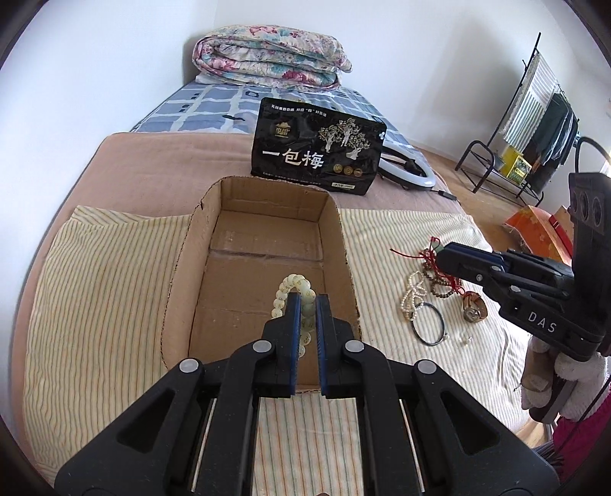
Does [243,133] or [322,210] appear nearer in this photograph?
[322,210]

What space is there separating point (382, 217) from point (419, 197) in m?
0.183

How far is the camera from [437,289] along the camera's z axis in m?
0.349

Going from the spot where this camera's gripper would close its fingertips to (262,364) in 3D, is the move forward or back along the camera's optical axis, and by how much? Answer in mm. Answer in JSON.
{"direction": "back", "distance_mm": 64}

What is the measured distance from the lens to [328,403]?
0.210 meters

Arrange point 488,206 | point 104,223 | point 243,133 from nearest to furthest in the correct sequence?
point 104,223 → point 243,133 → point 488,206

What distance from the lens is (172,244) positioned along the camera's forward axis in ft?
0.930

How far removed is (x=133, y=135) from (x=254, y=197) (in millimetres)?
409

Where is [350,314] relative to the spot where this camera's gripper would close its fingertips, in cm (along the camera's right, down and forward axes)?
(4.5, 3.9, 9.5)

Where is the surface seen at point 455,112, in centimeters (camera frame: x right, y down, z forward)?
(131.9, -113.4, 154.3)

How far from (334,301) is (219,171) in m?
0.322

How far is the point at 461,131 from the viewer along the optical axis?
1.688m

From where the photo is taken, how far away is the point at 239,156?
0.460 m

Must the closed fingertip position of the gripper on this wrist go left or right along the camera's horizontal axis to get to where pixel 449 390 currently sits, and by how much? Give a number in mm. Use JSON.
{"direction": "right", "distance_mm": 41}

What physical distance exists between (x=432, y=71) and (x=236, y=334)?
6.708ft

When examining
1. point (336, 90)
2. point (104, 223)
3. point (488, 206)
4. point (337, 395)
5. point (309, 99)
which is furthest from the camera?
point (488, 206)

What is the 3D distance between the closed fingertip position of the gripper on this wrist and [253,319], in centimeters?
14.3

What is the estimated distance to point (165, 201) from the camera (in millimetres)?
333

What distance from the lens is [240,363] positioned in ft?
0.207

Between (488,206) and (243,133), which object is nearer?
(243,133)

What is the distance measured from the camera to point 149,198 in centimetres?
32.7

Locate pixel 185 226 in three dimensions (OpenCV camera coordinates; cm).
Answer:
(-17.4, -2.0, 30.8)

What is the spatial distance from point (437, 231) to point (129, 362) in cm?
57.1

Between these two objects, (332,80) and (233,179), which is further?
(332,80)

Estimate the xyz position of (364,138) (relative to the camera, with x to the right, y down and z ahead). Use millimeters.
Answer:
(108, -191, 402)

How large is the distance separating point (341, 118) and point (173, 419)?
434mm

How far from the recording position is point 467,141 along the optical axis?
1.772m
